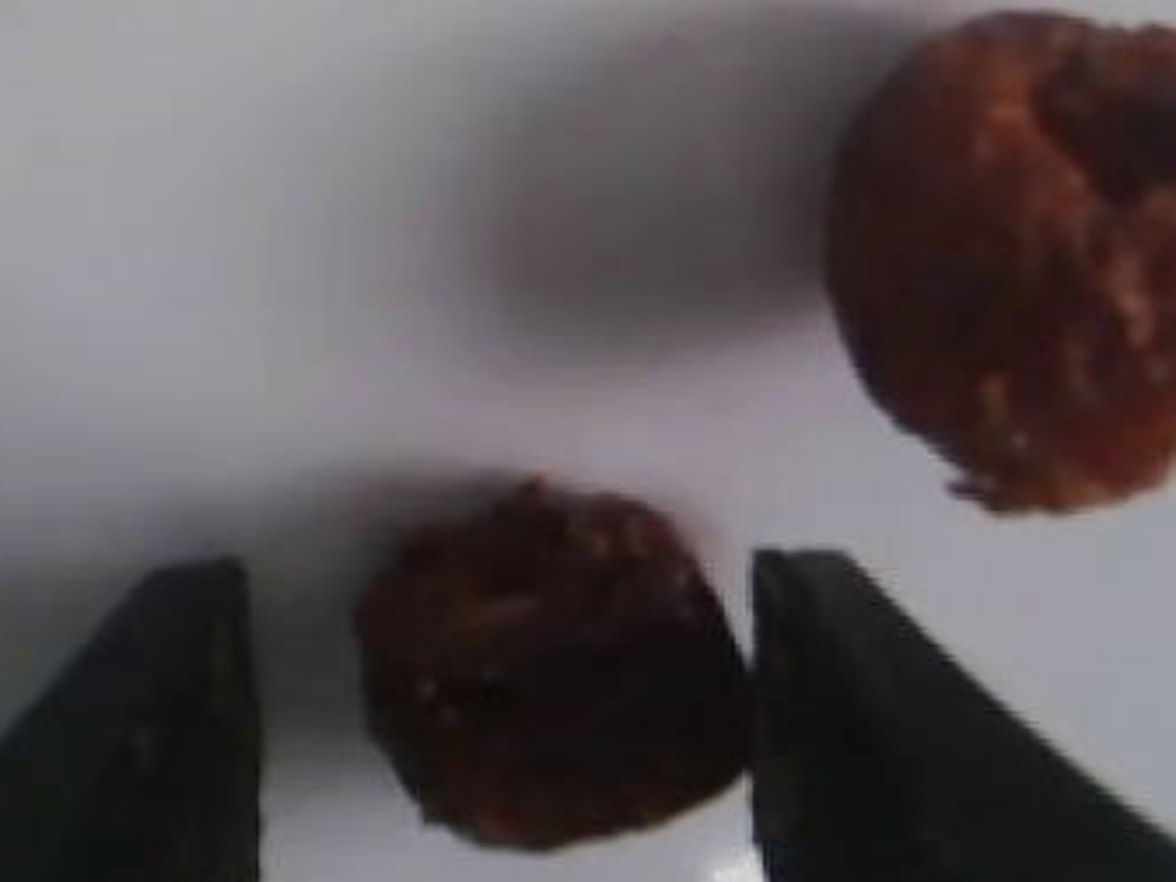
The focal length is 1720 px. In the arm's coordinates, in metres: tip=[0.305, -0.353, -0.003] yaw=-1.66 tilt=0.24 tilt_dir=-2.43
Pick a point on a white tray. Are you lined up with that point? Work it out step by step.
White tray: at (78, 12)
Going straight down, the gripper lands at: (498, 689)
Error right in the image ≈ -0.023 m
Error up in the image ≈ 0.048 m
Image right, in the arm's axes = (cos(yaw), sin(yaw)) = (cos(-1.66), sin(-1.66)) = (-0.089, -0.996)
Image up, in the arm's axes = (-sin(yaw), cos(yaw)) = (0.996, -0.089)
Move = error right × image right + error up × image up = -0.023 × (-0.089, -0.996) + 0.048 × (0.996, -0.089) = (0.050, 0.019) m
Target = tip + move = (0.305, -0.353) + (0.050, 0.019) = (0.355, -0.334) m
Distance to move = √(0.050² + 0.019²) = 0.053 m
Lined up (within 0.02 m)? 0.053 ≥ 0.02, so no
